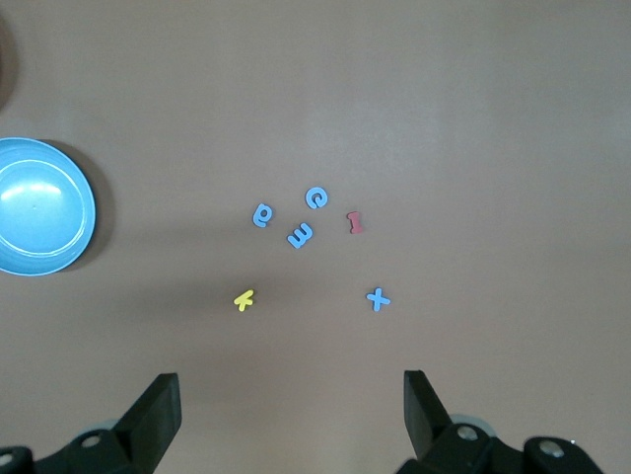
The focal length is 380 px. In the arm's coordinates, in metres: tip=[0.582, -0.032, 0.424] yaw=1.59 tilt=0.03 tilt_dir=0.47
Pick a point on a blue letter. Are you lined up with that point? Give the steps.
Blue letter: pixel (303, 236)
Where the gripper would land: (304, 239)
Error right in the picture: about -0.001 m
Error up in the picture: about 0.004 m
Picture right, in the arm's axes = (cos(yaw), sin(yaw)) = (cos(1.59), sin(1.59)) = (-0.019, 1.000)
Picture up, in the arm's axes = (-sin(yaw), cos(yaw)) = (-1.000, -0.019)
Move = error right * picture right + error up * picture up = -0.001 * (-0.019, 1.000) + 0.004 * (-1.000, -0.019) = (-0.004, -0.001) m
Goal = tip + move = (0.582, -0.032) + (-0.004, -0.001) = (0.578, -0.033) m
Length of the move = sqrt((-0.004)^2 + (-0.001)^2) = 0.004 m
Lined up (within 0.02 m)? 0.004 < 0.02, so yes
